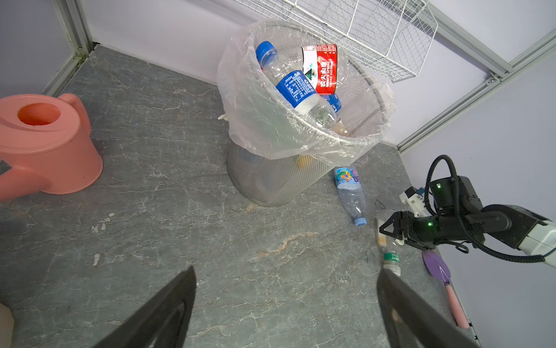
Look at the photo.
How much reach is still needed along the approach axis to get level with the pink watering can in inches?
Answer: 7.2
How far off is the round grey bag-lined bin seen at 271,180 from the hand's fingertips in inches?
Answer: 11.5
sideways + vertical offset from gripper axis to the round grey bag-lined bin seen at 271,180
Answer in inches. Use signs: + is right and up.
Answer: -0.7, -3.9
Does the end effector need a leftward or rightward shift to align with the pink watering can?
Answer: left
